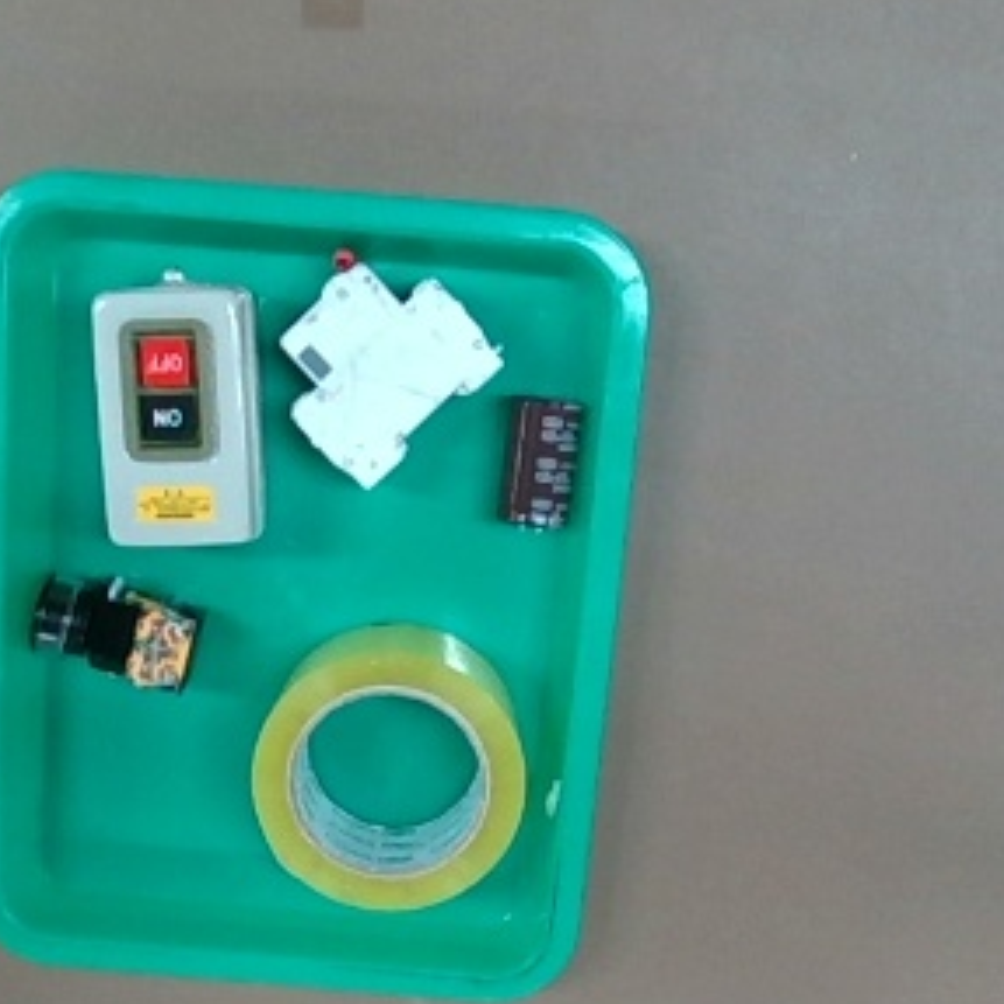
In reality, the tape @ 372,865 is 4.3 inches wide.
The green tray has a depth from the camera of 24.0 inches.
